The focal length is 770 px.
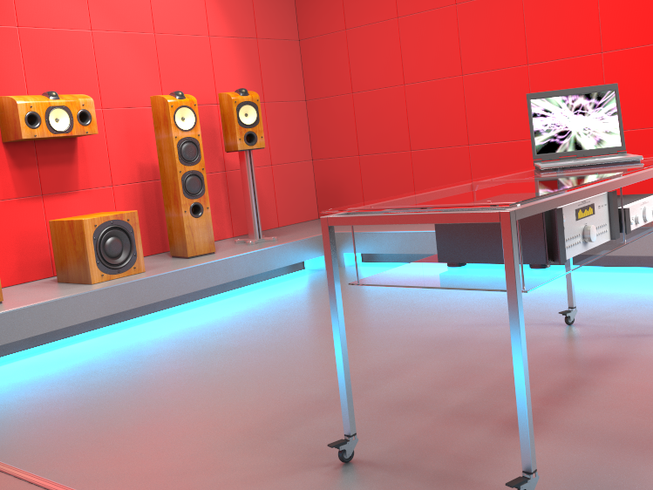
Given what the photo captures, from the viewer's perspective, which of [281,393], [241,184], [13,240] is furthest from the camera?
[241,184]

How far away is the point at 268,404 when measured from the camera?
2.67 metres

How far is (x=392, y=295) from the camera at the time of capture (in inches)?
169

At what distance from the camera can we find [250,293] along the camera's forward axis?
4831mm

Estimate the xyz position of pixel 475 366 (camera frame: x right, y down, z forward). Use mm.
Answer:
(546, 445, 2850)

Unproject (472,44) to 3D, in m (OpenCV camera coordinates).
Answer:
(1.03, -1.41, 5.39)

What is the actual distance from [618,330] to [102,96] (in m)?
3.45

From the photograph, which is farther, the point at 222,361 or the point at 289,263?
the point at 289,263

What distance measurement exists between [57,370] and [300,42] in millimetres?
3827

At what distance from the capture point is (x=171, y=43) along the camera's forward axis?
5376 millimetres

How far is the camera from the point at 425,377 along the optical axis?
9.13ft

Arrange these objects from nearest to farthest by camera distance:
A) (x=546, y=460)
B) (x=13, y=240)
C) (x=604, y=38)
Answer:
(x=546, y=460) < (x=13, y=240) < (x=604, y=38)

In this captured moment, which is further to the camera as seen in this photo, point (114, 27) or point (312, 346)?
point (114, 27)

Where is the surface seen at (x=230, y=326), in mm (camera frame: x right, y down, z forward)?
(-490, 416, 3960)

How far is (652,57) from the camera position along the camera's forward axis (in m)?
4.65

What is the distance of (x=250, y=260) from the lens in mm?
4874

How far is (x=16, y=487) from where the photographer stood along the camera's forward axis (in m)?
1.56

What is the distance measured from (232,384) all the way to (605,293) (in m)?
1.93

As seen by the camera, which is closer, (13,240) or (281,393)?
(281,393)

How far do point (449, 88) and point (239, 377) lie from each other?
10.7 ft

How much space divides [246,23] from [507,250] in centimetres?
466

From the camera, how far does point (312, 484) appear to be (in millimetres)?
2014

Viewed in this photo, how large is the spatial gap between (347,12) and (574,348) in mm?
3881
